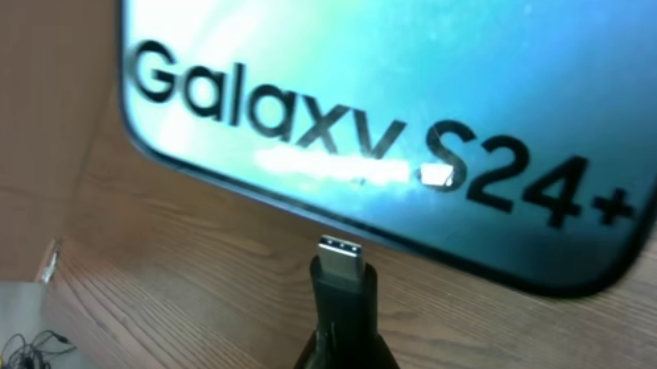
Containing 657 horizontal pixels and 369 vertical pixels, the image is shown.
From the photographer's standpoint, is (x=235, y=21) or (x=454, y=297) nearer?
(x=235, y=21)

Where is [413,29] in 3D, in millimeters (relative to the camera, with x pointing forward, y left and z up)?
(44, -9, 16)

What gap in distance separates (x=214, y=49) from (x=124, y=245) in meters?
0.68

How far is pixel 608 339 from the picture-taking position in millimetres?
300

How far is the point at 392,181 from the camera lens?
5.0 centimetres

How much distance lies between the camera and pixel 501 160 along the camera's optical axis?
0.143 ft

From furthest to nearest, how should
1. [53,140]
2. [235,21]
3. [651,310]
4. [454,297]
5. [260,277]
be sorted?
[53,140], [260,277], [454,297], [651,310], [235,21]

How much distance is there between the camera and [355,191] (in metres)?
0.05

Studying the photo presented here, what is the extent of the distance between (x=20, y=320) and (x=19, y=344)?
0.13 metres

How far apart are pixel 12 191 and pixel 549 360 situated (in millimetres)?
769

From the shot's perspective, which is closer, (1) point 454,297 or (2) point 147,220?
(1) point 454,297

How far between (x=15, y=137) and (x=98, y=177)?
0.403 feet

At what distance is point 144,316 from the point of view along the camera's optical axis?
601 millimetres

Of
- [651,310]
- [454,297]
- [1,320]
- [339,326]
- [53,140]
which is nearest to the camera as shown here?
[339,326]

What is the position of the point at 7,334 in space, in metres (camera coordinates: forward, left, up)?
(2.504, 1.806, -0.847)

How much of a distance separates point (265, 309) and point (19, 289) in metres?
2.71

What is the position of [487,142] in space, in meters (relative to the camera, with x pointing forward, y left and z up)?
(0.044, -0.017, 0.004)

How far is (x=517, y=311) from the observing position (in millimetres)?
339

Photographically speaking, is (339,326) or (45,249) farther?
(45,249)

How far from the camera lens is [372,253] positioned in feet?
1.39

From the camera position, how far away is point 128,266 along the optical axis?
644 mm

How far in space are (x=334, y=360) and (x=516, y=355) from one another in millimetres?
317

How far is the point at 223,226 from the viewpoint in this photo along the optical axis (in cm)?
54.9
